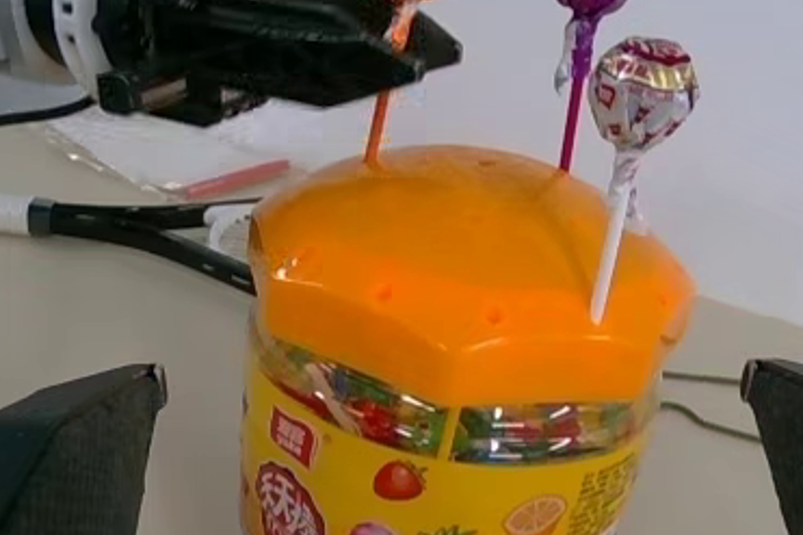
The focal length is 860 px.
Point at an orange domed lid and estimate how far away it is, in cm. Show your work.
Position in the image: (433, 269)
Opposite edges: (256, 276), (687, 276)
Span in pixels = 687 - 256 = 431 px
Physical span ~ 12.2 cm
Distance from the camera = focal length * physical span / span in pixels = 860 * 12.2 / 431 = 24.3 cm
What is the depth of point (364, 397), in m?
0.234
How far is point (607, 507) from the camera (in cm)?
26.5
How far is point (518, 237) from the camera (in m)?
0.234
